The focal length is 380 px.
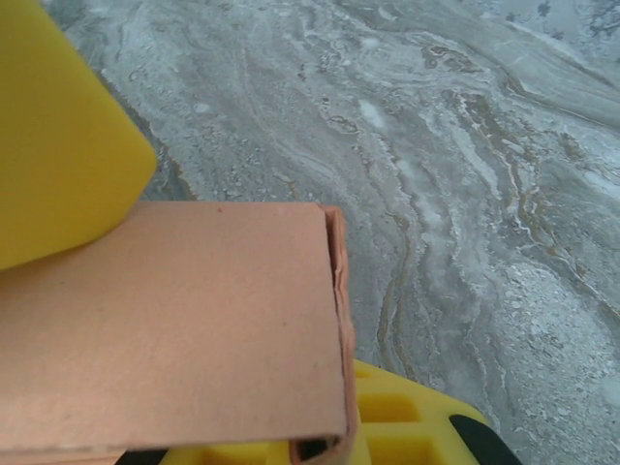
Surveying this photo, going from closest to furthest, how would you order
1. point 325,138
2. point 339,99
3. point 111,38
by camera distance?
point 325,138 → point 339,99 → point 111,38

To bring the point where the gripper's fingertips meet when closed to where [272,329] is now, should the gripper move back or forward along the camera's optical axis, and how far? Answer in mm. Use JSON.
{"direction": "back", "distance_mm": 34}

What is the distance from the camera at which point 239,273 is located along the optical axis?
0.064 meters

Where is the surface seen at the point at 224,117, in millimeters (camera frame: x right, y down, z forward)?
(-56, -74, 244)

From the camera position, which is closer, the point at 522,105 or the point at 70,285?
the point at 70,285

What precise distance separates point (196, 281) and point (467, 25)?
0.418m

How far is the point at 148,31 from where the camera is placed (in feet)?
1.020

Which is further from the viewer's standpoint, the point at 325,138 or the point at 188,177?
the point at 325,138

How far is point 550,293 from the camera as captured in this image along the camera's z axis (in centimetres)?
17.9

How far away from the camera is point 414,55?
324 mm

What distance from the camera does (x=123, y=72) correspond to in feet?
0.880

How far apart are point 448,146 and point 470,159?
1.7 cm

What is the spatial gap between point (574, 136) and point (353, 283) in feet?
0.699

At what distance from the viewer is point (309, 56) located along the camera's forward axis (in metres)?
0.305

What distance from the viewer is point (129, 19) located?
0.322m

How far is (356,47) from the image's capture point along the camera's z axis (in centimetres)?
32.2

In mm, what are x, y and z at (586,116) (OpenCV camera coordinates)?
(209, -88, 284)

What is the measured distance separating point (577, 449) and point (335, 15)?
375 millimetres

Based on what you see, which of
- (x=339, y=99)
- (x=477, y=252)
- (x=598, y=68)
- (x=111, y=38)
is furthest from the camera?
(x=598, y=68)

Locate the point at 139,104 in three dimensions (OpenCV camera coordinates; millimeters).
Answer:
(-113, -84, 245)

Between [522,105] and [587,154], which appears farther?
[522,105]

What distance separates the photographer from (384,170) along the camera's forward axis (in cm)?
22.4

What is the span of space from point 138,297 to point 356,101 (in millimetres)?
241

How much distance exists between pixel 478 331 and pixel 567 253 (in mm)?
77

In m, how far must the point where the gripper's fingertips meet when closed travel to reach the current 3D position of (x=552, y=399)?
0.112

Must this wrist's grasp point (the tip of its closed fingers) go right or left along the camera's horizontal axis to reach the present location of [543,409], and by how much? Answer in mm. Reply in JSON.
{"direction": "right", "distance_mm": 89}

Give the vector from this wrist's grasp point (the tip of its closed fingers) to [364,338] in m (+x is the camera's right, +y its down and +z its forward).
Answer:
(0.021, 0.008, 0.063)
